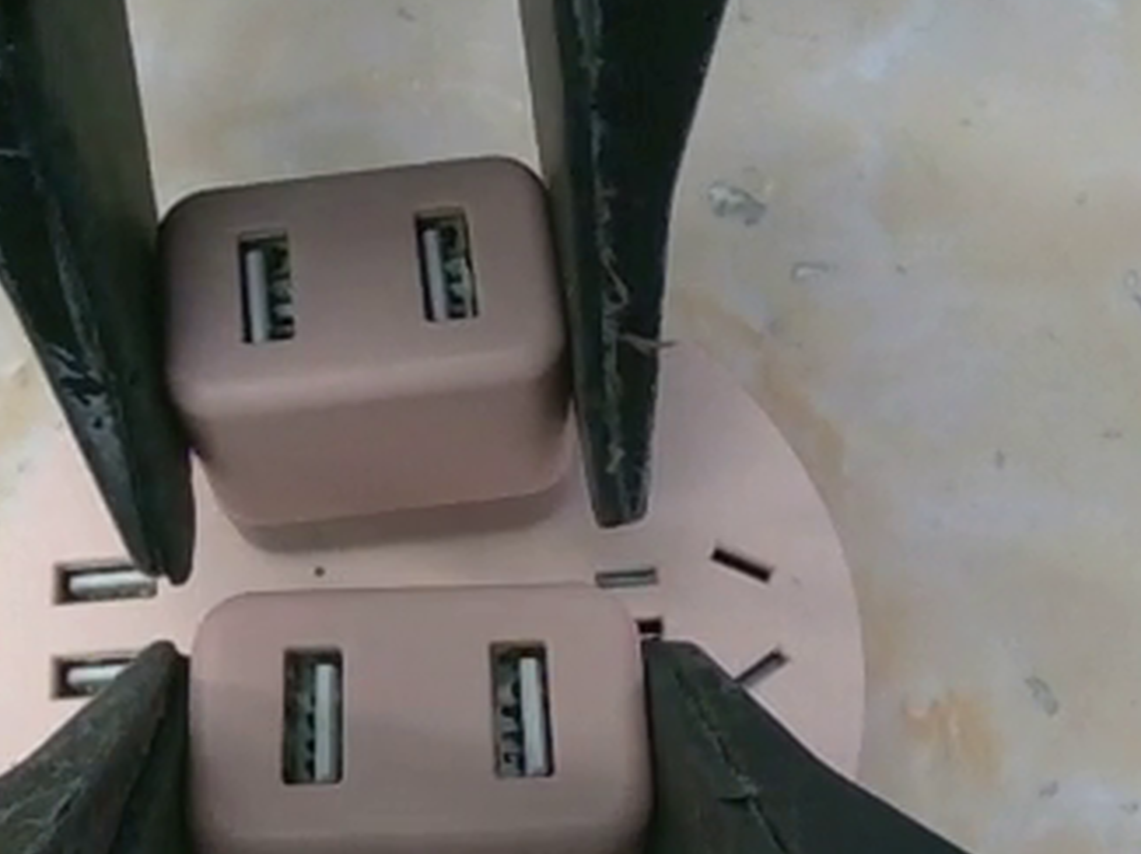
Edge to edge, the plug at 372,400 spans 3.8 centimetres.
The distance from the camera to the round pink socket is 19.0 centimetres.
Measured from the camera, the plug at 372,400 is 14.6 centimetres away.
